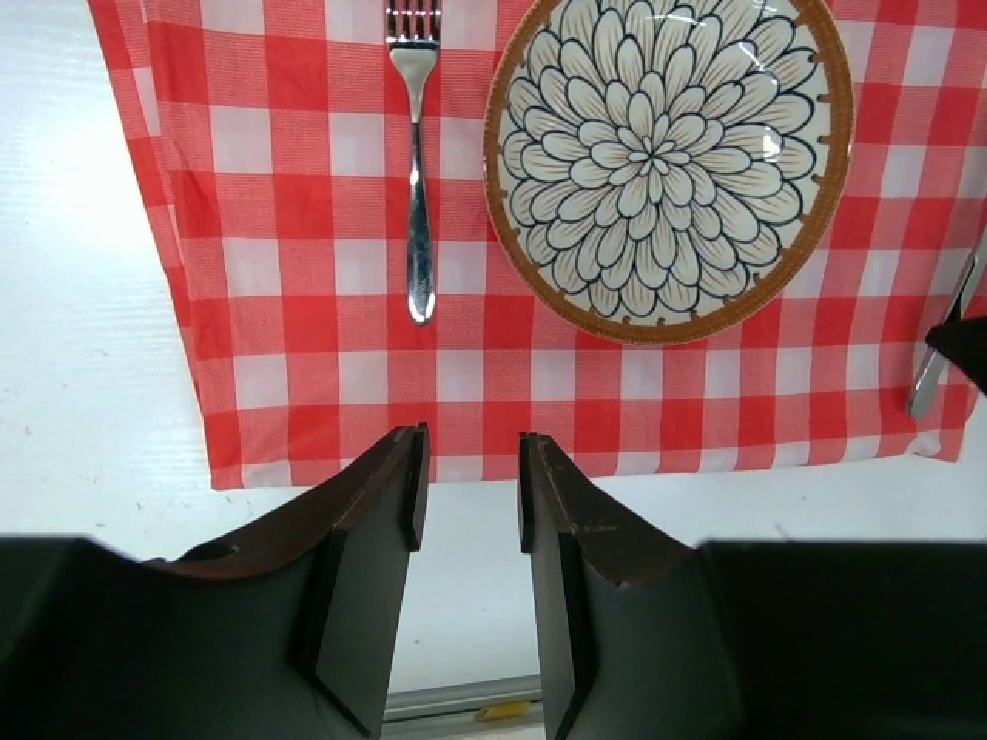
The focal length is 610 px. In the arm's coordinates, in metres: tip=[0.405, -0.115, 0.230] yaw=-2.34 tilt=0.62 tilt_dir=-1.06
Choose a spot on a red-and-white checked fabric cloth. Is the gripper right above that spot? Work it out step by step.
Red-and-white checked fabric cloth: at (266, 107)
Where the gripper would land: (412, 302)
Offset right in the picture ≈ -0.070 m
Offset up in the picture ≈ 0.101 m
Picture right, in the arm's axes = (cos(yaw), sin(yaw)) = (cos(-2.34), sin(-2.34)) = (-0.696, -0.718)
Picture up, in the arm's axes = (-sin(yaw), cos(yaw)) = (0.718, -0.696)
Move = offset right × picture right + offset up × picture up = -0.070 × (-0.696, -0.718) + 0.101 × (0.718, -0.696) = (0.121, -0.020) m
New position = tip + move = (0.405, -0.115) + (0.121, -0.020) = (0.526, -0.135) m
Distance to move = √(0.121² + (-0.020)²) = 0.123 m
Lined up (within 0.02 m)? 0.123 ≥ 0.02, so no
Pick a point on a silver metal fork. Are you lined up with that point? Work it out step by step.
Silver metal fork: at (412, 23)
Where the gripper would land: (412, 302)
Offset right in the picture ≈ 0.004 m
Offset up in the picture ≈ 0.141 m
Picture right, in the arm's axes = (cos(yaw), sin(yaw)) = (cos(-2.34), sin(-2.34)) = (-0.696, -0.718)
Picture up, in the arm's axes = (-sin(yaw), cos(yaw)) = (0.718, -0.696)
Move = offset right × picture right + offset up × picture up = 0.004 × (-0.696, -0.718) + 0.141 × (0.718, -0.696) = (0.098, -0.101) m
New position = tip + move = (0.405, -0.115) + (0.098, -0.101) = (0.503, -0.216) m
Distance to move = √(0.098² + (-0.101)²) = 0.141 m
Lined up (within 0.02 m)? 0.141 ≥ 0.02, so no
